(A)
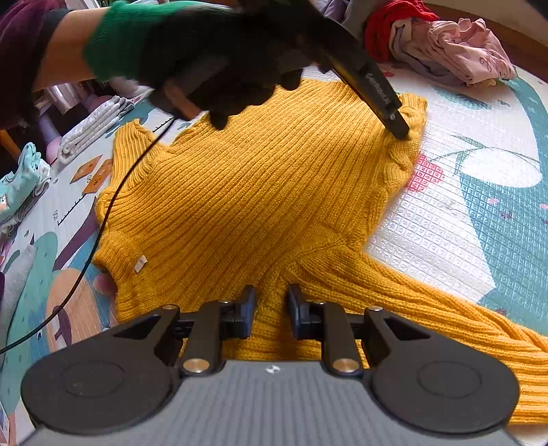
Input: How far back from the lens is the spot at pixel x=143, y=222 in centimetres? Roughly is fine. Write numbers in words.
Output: twenty-five centimetres
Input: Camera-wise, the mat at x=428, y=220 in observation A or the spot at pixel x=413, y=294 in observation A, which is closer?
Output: the spot at pixel x=413, y=294 in observation A
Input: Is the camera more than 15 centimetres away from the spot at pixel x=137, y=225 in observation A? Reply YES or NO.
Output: YES
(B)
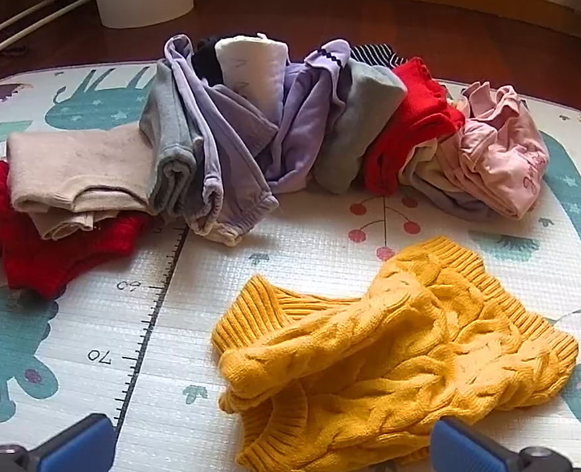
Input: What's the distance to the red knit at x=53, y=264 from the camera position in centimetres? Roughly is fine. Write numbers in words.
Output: fifty-seven centimetres
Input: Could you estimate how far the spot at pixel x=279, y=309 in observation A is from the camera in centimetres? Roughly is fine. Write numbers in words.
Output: sixteen centimetres
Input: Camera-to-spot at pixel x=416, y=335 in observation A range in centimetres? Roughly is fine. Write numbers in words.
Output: seven centimetres
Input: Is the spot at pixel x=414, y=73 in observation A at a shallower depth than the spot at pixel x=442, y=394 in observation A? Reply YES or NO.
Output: NO
